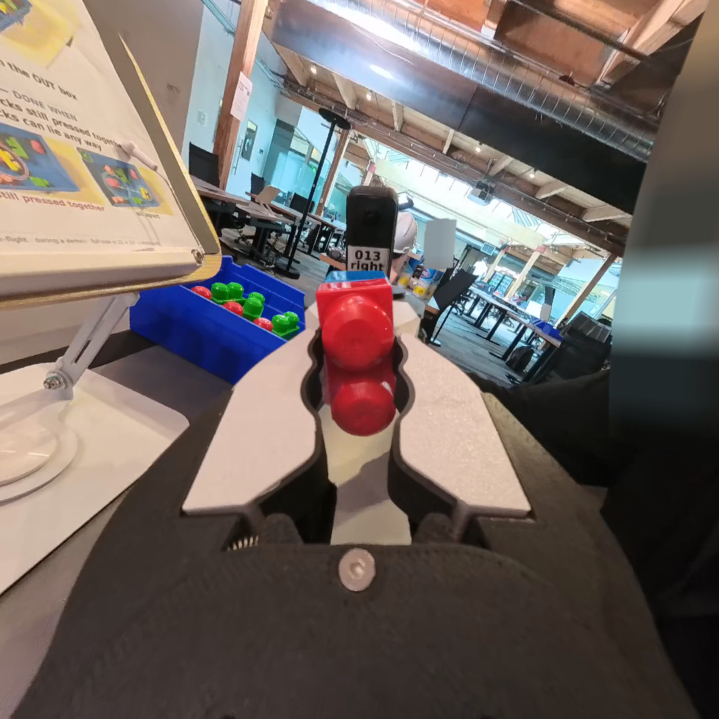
<question>From the camera, how far is the spot at (152,218), in cm? Answer in JSON.</question>
<answer>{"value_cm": 23.3}</answer>
<question>Tell me the distance from the viewpoint to the spot at (75,163). Use cm. Answer in JSON.</question>
<answer>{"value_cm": 18.8}</answer>
<question>Which is closer to where the photo was taken from, the spot at (3,185) or the spot at (204,218)? Answer in JSON.</question>
<answer>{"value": "spot at (3,185)"}</answer>
